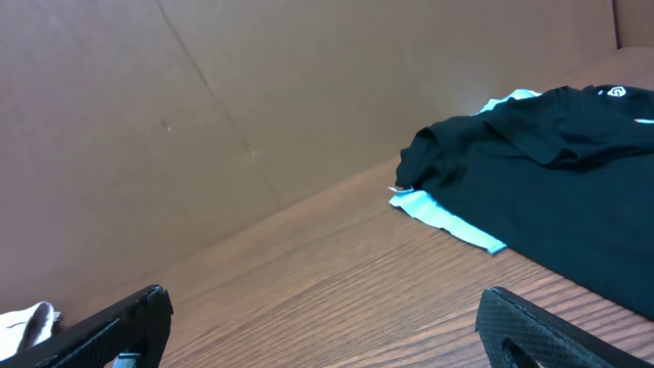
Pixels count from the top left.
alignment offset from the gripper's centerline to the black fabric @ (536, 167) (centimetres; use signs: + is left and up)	(-23, -6)
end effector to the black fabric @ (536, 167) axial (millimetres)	269
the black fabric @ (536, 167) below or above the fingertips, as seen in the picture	above
